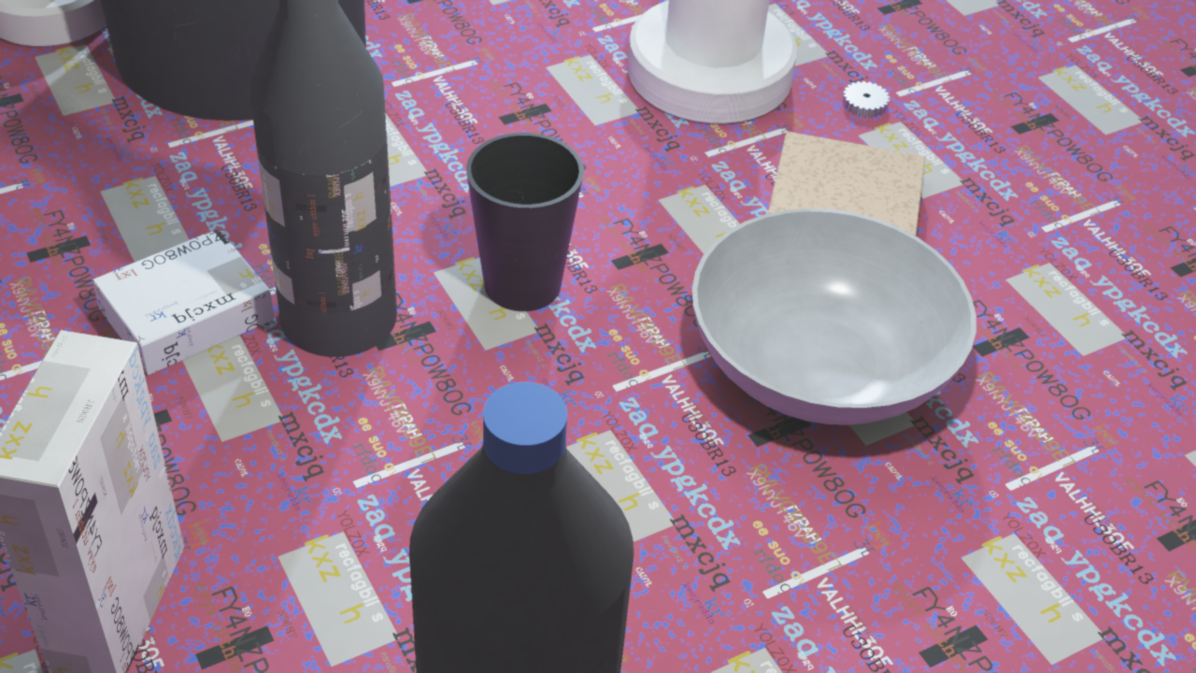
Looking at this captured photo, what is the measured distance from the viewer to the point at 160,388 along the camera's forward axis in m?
0.967

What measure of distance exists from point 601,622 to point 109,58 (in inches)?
30.99

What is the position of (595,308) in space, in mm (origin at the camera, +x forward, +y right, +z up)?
(1035, -2, 18)

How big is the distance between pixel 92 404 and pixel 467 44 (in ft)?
1.919

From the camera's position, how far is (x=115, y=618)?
0.794 m

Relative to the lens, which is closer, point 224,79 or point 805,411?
point 805,411

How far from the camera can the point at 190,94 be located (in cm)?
114.0

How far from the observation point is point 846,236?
1039mm

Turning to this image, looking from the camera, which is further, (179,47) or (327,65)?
(179,47)

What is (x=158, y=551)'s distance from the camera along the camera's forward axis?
2.761 feet

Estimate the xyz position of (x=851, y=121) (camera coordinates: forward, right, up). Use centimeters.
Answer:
(119.2, 19.4, 16.4)

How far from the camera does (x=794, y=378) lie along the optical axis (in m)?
0.995

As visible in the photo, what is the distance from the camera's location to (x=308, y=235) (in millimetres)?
919

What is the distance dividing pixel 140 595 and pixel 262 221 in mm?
334

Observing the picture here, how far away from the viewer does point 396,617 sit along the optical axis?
0.858m

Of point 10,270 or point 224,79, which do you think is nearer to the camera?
point 10,270

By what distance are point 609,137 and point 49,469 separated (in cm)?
56.6
